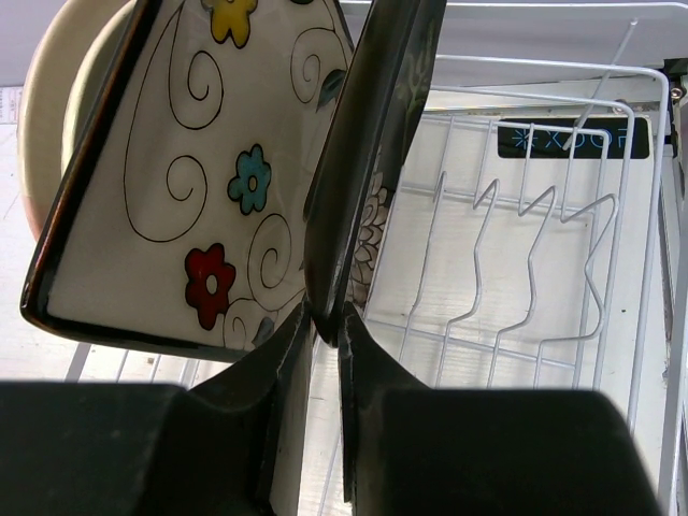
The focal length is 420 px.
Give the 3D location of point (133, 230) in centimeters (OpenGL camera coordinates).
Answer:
(-7.8, 1.3, -15.5)

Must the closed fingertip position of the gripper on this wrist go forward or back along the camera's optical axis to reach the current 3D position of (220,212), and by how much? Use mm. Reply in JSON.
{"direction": "forward", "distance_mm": 53}

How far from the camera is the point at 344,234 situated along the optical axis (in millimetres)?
126

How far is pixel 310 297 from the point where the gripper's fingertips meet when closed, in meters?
0.02

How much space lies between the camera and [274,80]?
0.22 metres

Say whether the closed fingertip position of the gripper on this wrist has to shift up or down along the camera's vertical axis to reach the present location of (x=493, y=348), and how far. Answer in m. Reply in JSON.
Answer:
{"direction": "down", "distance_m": 0.045}

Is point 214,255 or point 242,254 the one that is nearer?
point 214,255

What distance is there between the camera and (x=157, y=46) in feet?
0.48

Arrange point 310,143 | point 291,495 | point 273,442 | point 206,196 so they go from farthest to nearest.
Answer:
point 310,143 → point 206,196 → point 291,495 → point 273,442

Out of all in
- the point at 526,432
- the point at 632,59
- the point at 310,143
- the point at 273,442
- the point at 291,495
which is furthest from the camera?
the point at 632,59

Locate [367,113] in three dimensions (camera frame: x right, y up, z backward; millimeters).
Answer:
(7, 45, -125)

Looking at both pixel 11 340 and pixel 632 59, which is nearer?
pixel 632 59

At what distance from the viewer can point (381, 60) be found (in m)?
0.13

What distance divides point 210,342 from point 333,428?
156 mm

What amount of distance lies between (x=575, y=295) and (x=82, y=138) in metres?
0.31

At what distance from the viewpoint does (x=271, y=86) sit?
8.71 inches

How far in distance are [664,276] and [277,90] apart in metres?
0.30

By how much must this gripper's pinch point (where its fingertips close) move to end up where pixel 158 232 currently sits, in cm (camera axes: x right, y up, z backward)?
(-6.8, 2.9, -1.8)

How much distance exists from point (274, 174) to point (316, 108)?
2.35 inches

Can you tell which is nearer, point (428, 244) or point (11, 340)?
point (428, 244)

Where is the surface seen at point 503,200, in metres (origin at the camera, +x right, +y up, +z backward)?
(0.124, 0.050, -0.327)

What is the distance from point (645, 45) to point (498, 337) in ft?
0.81

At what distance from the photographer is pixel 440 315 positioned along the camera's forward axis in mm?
318

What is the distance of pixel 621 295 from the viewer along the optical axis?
11.81 inches

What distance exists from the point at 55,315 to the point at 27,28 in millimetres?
357

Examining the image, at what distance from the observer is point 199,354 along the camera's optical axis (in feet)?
0.62

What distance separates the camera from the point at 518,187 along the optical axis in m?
0.33
